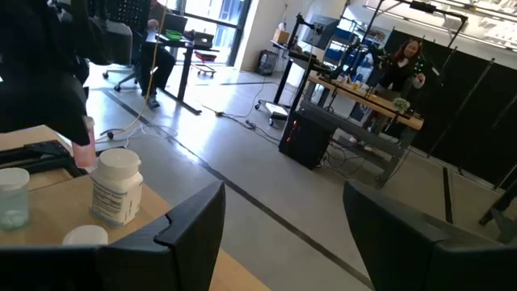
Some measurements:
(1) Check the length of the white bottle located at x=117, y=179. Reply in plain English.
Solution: Roughly 90 mm.
